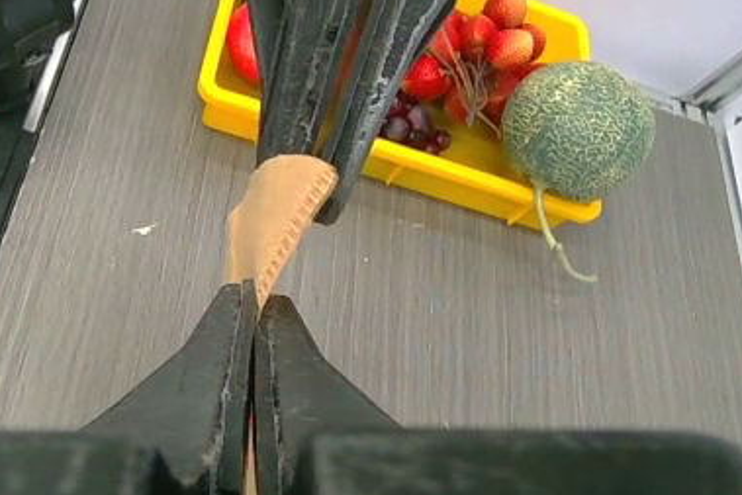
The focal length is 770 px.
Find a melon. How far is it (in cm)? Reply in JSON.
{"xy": [578, 128], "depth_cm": 59.7}
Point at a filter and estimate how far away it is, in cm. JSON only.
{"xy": [280, 220], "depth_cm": 13.8}
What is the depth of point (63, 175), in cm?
60.6
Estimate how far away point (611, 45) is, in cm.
89.4
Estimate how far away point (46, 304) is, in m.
0.55
